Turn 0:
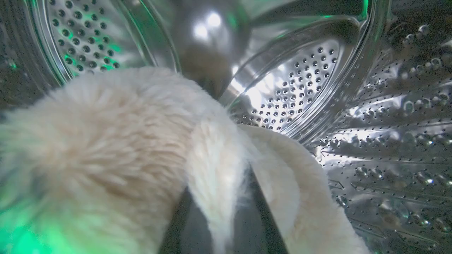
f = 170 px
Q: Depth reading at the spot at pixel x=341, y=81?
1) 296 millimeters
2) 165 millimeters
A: 1) 296 millimeters
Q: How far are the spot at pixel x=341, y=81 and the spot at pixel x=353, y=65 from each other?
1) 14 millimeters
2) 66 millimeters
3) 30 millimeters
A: 3) 30 millimeters
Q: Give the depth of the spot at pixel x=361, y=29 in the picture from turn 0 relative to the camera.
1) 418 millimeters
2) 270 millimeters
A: 2) 270 millimeters
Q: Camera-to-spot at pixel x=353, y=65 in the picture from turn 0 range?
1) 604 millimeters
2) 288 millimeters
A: 2) 288 millimeters
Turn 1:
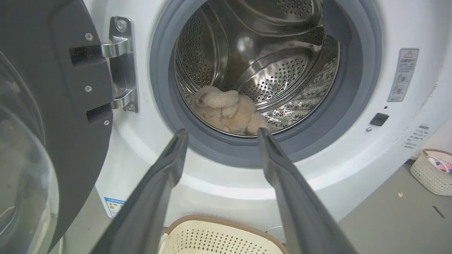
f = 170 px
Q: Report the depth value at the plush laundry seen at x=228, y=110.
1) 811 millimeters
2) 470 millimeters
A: 2) 470 millimeters
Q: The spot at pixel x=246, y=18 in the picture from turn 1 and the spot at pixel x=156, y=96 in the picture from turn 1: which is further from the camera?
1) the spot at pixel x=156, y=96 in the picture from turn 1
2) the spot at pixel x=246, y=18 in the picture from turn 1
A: 2) the spot at pixel x=246, y=18 in the picture from turn 1
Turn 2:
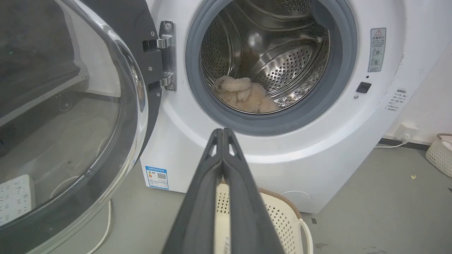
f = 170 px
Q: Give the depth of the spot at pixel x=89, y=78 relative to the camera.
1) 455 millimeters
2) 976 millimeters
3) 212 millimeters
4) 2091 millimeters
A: 3) 212 millimeters
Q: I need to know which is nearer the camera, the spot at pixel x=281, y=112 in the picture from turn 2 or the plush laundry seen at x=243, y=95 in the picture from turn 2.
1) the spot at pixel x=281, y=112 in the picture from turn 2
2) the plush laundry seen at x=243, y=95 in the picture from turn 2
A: 1) the spot at pixel x=281, y=112 in the picture from turn 2
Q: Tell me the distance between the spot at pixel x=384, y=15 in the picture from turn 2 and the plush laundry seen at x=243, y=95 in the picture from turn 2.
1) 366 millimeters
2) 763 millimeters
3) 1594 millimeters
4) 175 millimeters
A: 1) 366 millimeters
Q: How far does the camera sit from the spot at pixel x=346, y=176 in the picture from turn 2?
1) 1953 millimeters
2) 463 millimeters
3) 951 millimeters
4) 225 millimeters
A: 2) 463 millimeters
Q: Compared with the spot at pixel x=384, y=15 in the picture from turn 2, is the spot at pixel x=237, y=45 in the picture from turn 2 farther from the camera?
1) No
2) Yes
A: 2) Yes
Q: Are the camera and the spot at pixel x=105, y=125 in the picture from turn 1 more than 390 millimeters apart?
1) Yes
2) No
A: 2) No
